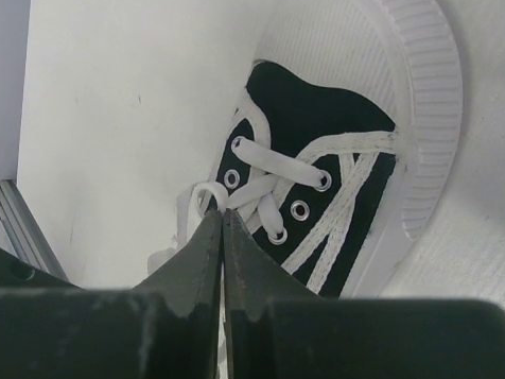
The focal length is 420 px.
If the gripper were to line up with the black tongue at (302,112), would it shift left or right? Right.
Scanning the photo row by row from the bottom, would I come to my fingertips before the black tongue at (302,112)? Yes.
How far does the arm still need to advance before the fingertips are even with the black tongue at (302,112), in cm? Approx. 4.7 centimeters.
